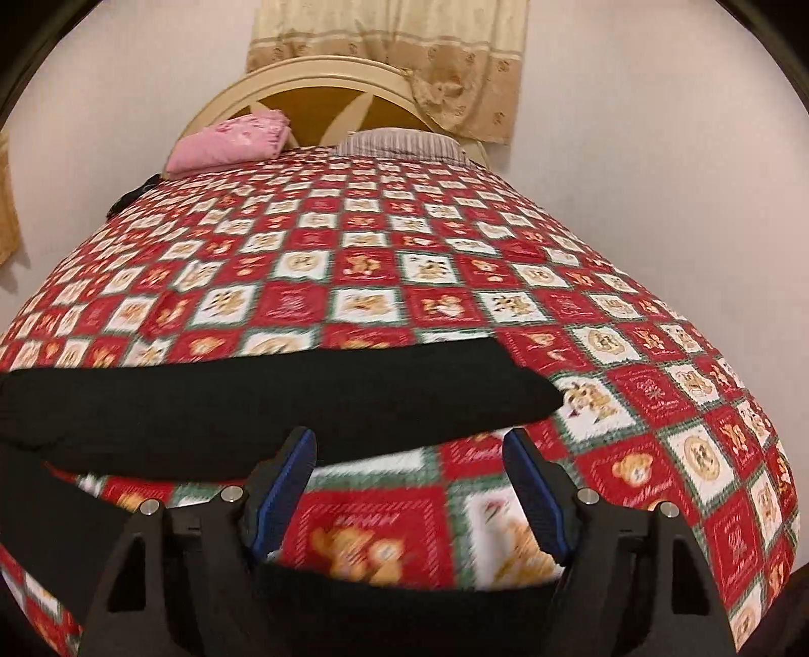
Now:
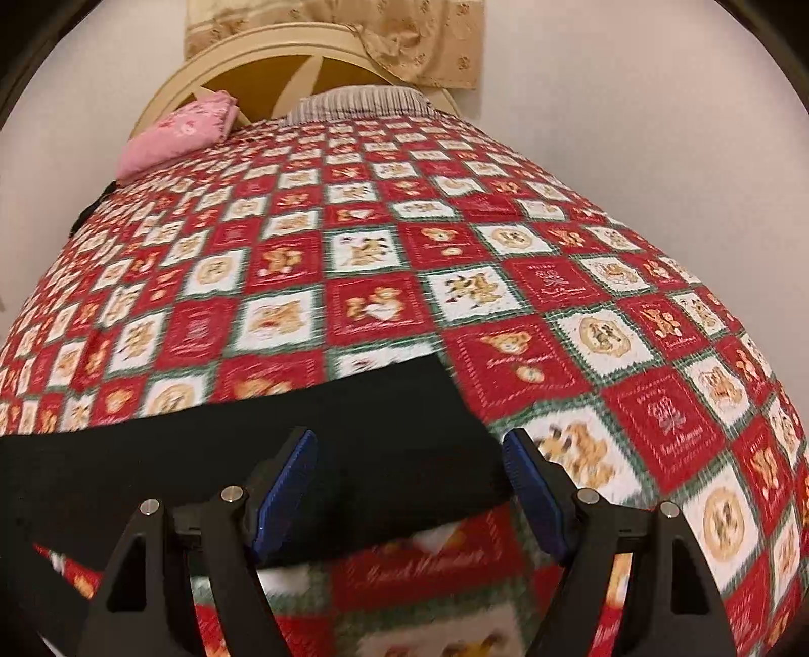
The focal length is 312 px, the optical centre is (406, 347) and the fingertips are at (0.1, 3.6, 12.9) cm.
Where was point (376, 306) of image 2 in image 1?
[444, 306]
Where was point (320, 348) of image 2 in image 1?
[407, 326]
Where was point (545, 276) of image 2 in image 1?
[564, 302]
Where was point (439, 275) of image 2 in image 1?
[487, 293]
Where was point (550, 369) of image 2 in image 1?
[569, 356]
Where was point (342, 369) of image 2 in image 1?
[427, 339]
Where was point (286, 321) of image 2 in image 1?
[374, 307]
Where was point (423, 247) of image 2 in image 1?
[473, 273]
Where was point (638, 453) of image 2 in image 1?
[632, 405]
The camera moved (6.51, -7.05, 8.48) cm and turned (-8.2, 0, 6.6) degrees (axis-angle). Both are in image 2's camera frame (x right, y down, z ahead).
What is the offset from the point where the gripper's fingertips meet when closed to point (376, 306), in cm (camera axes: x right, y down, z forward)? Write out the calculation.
Match in image 1: (444, 306)
Lens distortion: small
Without the rotation = (444, 306) rotated by (8.2, 0, -6.6) degrees = (437, 255)
Shift in x = 437 − 376 = 61 px
Pixels from centre = 437 − 406 = 31 px
Depth = (focal length × move right − pixels from centre × move ahead) ÷ shift = (312 × 6.51 − 31 × 8.48) ÷ 61 = (2031.12 − 262.88) ÷ 61 = 1768.24 ÷ 61 = 29.0 cm
Right of the camera = (x − centre x) × depth ÷ focal length = (376 − 406) × 29.0 ÷ 312 = -2.8 cm
Down from the camera = (y − centre y) × depth ÷ focal length = (306 − 347) × 29.0 ÷ 312 = -3.8 cm
From the fingertips = (right, down, depth) − fingertips = (-2.8, -3.8, 29.0) − (0.1, 3.6, 12.9) = (-2.9, -7.4, 16.1) cm
Would the fingertips close on that exact spot? no
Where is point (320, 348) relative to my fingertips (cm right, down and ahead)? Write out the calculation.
Match in image 1: (407, 326)
Lens distortion: small
Without the rotation = (407, 326) rotated by (8.2, 0, -6.6) degrees = (402, 281)
Shift in x = 402 − 320 = 82 px
Pixels from centre = 402 − 406 = -4 px
Depth = (focal length × move right − pixels from centre × move ahead) ÷ shift = (312 × 6.51 − (-4) × 8.48) ÷ 82 = (2031.12 − (-33.92)) ÷ 82 = 2065.04 ÷ 82 = 25.2 cm
Right of the camera ≈ -7.1 cm
Down from the camera ≈ 0.1 cm
From the fingertips = (right, down, depth) − fingertips = (-7.1, 0.1, 25.2) − (0.1, 3.6, 12.9) = (-7.2, -3.5, 12.3) cm
Would the fingertips close on that exact spot? no
